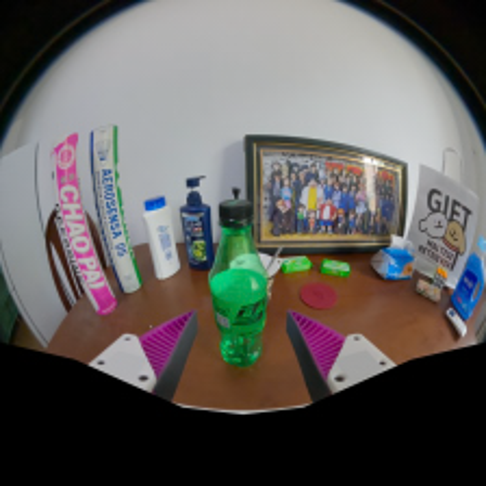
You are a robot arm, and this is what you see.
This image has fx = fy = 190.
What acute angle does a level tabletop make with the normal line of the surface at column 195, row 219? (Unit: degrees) 6
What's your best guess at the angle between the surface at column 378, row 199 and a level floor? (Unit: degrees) 80
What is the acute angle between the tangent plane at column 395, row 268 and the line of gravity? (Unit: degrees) 27
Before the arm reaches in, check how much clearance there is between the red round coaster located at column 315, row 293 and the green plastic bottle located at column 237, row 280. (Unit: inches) 6.5
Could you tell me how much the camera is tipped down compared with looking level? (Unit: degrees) 26
